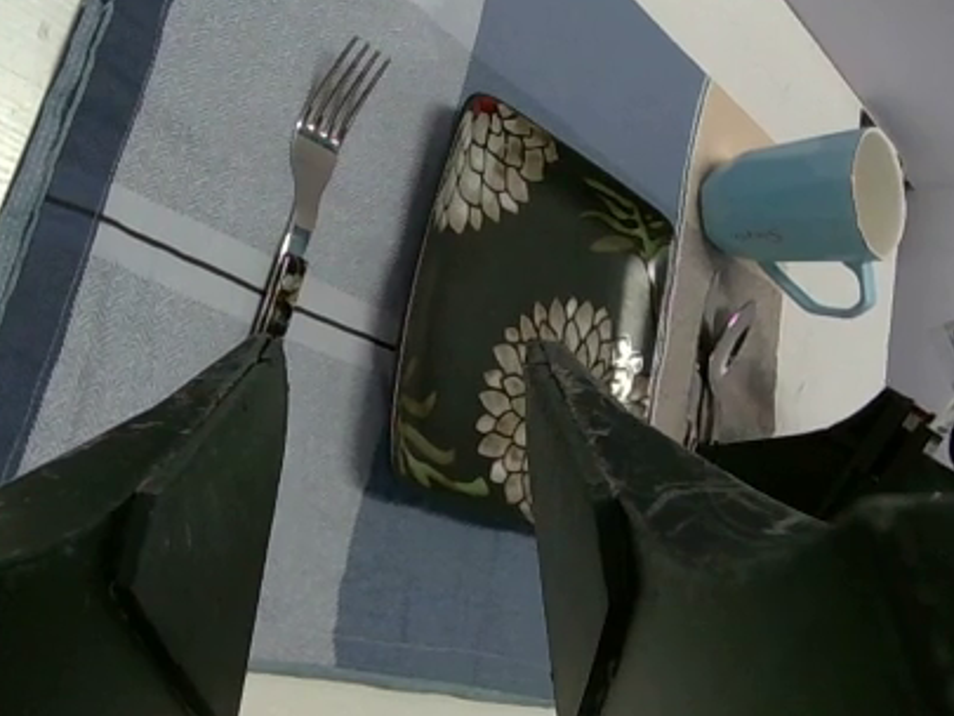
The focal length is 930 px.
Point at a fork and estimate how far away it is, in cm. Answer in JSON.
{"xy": [347, 83], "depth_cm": 41.8}
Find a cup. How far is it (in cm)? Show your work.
Location: (818, 199)
Endpoints: (724, 249), (905, 213)
Size in the image = √((905 - 724)² + (249 - 213)²) = 185 px
Real size ≈ 11.4 cm
Depth = focal length · real size / size in the image = 930 · 11.4 / 185 = 57.3 cm
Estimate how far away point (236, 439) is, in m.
0.12
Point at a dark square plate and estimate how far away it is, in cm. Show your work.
Location: (540, 248)
Endpoints: (492, 519), (574, 151)
Size in the image = √((574 - 492)² + (519 - 151)²) = 377 px
Real size ≈ 19.6 cm
Depth = focal length · real size / size in the image = 930 · 19.6 / 377 = 48.4 cm
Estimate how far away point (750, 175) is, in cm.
60.2
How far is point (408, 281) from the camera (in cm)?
43.7
